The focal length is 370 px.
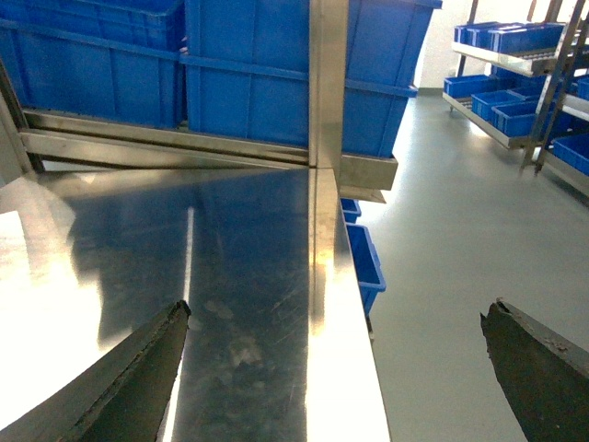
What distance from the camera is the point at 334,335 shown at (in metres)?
0.37

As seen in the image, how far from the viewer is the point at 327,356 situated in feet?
1.13

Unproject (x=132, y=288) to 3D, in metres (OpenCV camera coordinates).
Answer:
(-0.197, 0.069, 0.431)

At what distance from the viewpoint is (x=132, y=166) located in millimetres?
774

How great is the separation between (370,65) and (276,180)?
295 mm

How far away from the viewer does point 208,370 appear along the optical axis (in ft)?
1.08

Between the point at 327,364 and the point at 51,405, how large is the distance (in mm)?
292

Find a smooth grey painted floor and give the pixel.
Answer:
(460,239)

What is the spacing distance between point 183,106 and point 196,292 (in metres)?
0.58

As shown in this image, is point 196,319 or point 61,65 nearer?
point 196,319

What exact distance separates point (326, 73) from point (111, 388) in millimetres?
666

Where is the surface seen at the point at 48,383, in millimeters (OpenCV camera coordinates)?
(-219, 134, 320)

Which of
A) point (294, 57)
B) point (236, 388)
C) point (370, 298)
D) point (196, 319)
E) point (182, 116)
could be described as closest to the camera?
point (236, 388)

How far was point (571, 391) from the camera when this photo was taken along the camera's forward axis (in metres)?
0.07

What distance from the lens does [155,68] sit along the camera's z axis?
2.556ft

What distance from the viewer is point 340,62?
645 mm

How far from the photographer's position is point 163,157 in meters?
0.76

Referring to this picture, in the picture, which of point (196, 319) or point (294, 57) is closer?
point (196, 319)
